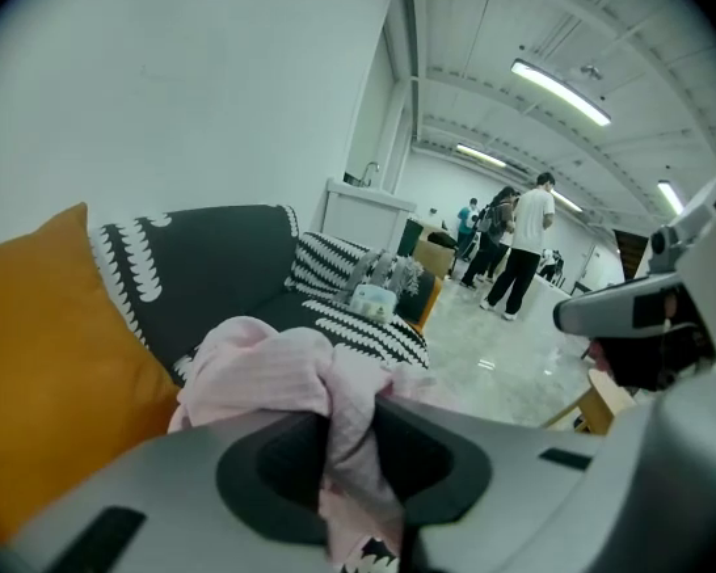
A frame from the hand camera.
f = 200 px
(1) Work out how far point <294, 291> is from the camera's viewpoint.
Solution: Looking through the camera, point <294, 291> is about 26.8 inches away.
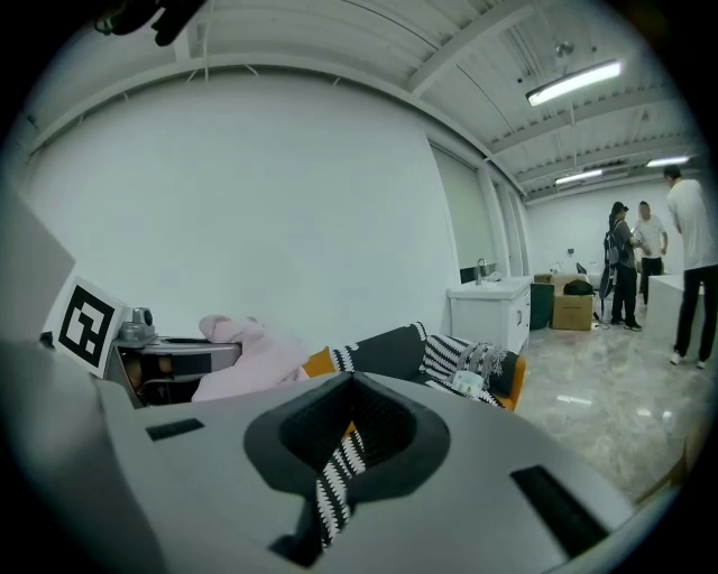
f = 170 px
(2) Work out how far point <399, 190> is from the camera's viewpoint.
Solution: Looking through the camera, point <399, 190> is about 42.0 inches away.
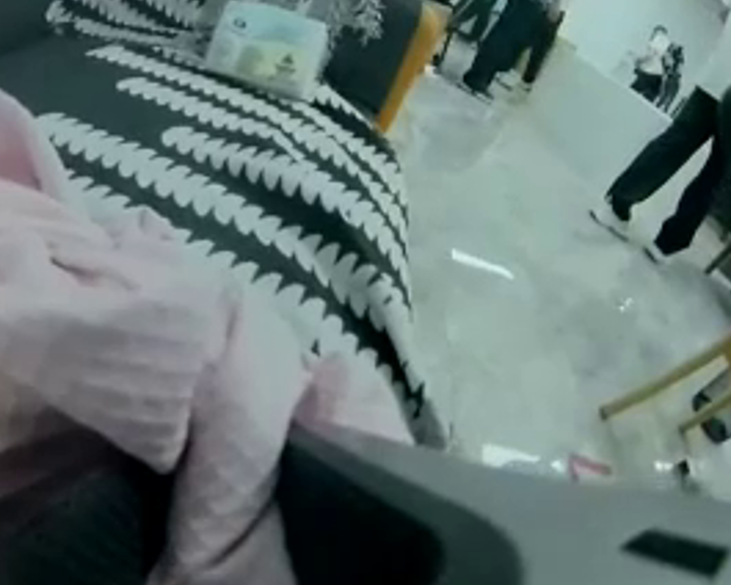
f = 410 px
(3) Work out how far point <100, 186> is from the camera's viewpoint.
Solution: Looking through the camera, point <100, 186> is about 9.4 inches away.
